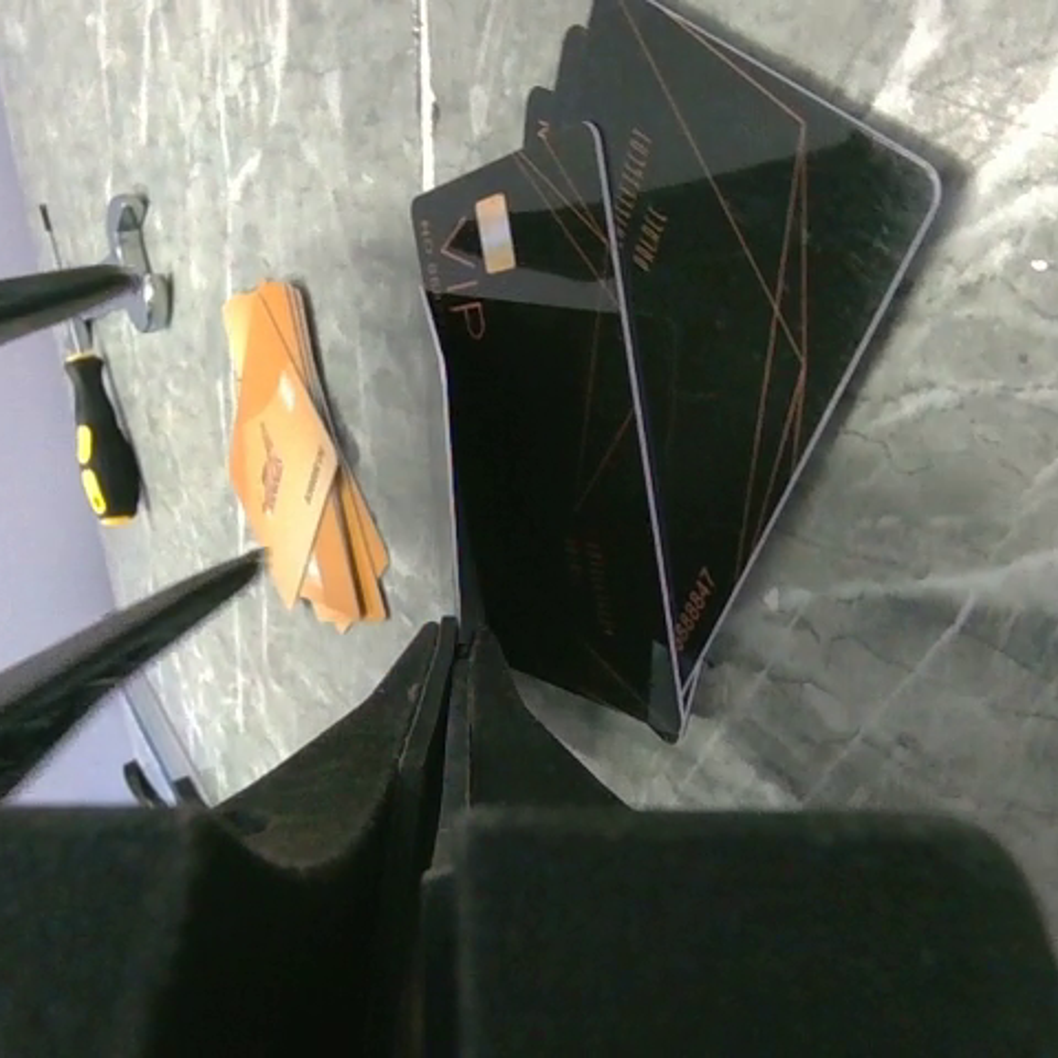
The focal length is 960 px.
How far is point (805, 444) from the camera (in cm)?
10.6
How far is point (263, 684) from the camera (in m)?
0.372
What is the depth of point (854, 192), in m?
0.094
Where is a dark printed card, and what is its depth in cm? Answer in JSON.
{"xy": [525, 296], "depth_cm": 14.4}
